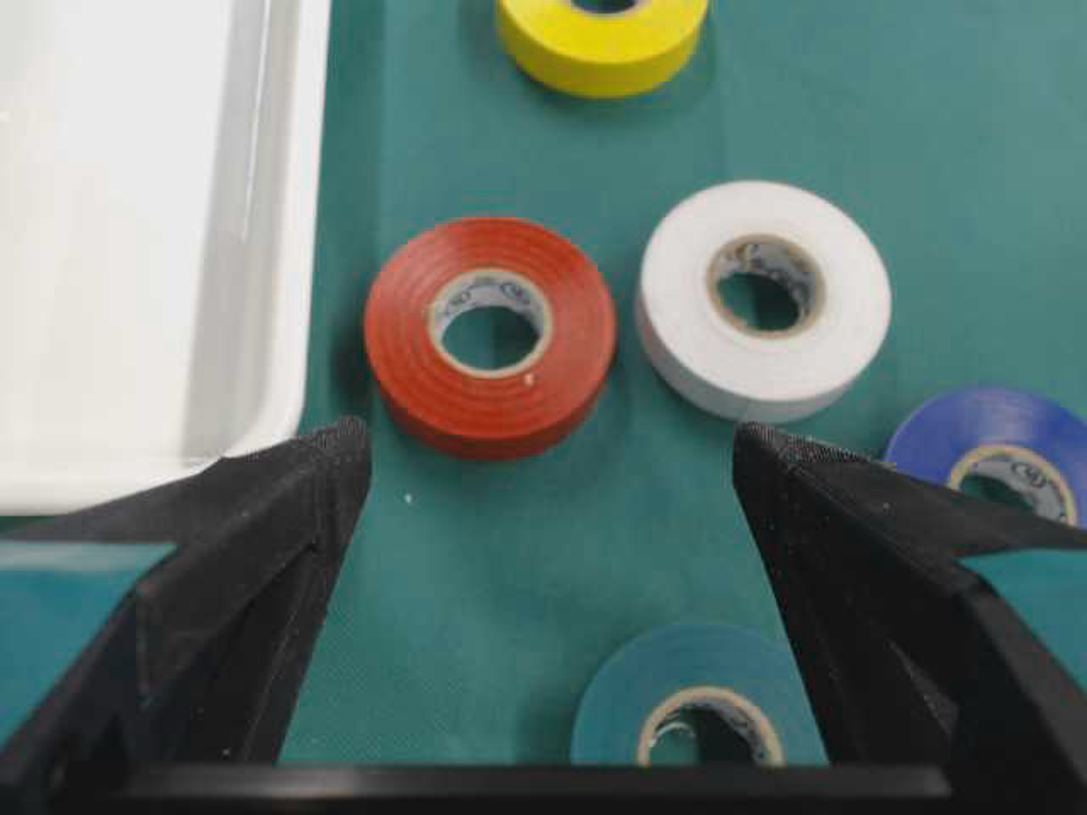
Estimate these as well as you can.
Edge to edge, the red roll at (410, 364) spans 74mm.
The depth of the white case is 344mm.
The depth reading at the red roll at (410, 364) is 318mm.
